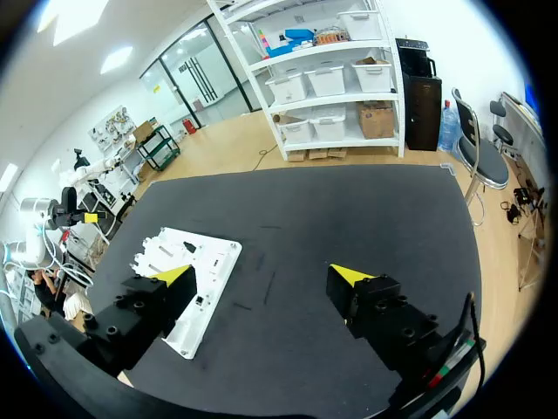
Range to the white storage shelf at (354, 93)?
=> 100.8 cm from the camera.
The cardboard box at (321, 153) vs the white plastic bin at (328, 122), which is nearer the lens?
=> Going with the white plastic bin.
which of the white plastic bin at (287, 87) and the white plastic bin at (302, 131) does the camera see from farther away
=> The white plastic bin at (302, 131) is the farther one.
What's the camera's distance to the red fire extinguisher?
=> That's 319.5 cm.
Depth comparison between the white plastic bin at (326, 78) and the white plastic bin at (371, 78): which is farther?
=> the white plastic bin at (326, 78)
